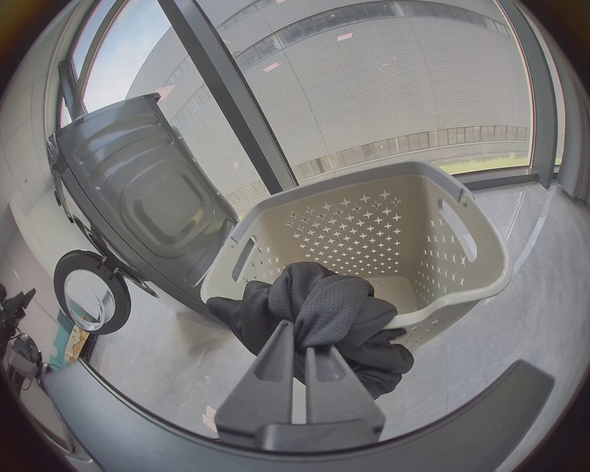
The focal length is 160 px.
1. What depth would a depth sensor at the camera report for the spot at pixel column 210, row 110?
567 millimeters
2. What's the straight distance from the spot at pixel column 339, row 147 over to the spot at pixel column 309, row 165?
157 millimeters
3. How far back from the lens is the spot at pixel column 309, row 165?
709 millimeters
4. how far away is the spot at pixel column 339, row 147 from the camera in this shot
621 millimeters
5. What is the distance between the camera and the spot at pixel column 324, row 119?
548 millimeters
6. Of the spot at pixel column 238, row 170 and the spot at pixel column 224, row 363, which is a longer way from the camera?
the spot at pixel column 238, row 170
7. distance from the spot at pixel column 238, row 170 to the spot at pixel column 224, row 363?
879 millimeters
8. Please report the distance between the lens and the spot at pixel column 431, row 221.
234 millimeters
